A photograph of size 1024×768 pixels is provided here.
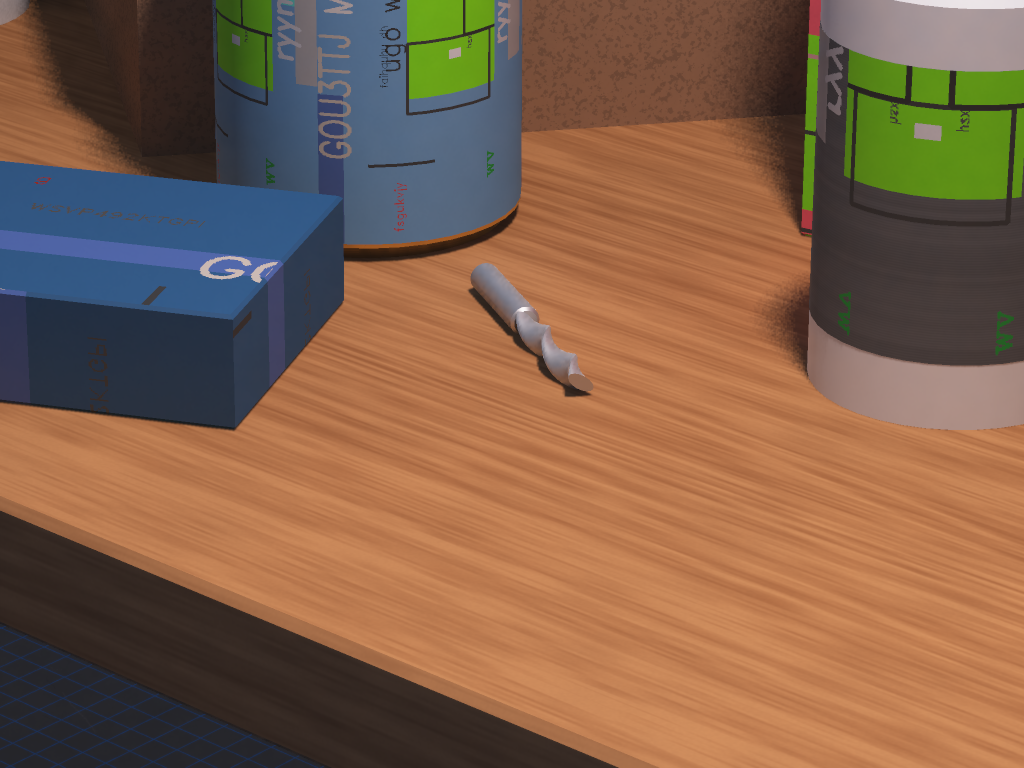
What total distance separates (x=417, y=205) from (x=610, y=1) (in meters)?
0.109

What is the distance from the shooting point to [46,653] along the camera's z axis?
84.99 inches

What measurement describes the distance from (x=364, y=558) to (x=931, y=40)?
159 millimetres

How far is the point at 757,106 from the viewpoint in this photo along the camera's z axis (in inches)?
40.68

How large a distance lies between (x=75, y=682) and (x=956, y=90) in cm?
136.6

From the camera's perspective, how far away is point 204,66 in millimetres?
997

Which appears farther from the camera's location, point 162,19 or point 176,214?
point 162,19

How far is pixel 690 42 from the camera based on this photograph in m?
1.022

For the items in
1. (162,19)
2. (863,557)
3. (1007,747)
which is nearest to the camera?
(1007,747)

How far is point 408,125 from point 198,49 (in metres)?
0.093

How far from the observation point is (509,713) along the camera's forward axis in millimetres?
731

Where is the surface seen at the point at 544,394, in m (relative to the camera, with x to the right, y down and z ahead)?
(0.007, 0.002, 0.866)

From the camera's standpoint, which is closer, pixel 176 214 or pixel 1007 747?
pixel 1007 747

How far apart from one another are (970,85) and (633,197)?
17.4 cm

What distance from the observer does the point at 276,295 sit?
2.833ft

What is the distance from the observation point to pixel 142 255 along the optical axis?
86.8 cm

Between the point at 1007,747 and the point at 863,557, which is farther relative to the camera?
the point at 863,557

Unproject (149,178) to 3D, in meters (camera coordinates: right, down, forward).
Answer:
(-0.083, -0.047, 0.913)

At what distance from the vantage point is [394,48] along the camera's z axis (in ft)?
3.005

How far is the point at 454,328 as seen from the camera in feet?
2.953

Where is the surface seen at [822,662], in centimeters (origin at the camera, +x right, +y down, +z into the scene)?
(5.9, 5.3, 74.9)

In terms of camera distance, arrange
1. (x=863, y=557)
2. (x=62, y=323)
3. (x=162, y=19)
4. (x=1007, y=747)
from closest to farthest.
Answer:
(x=1007, y=747) < (x=863, y=557) < (x=62, y=323) < (x=162, y=19)

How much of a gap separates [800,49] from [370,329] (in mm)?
184
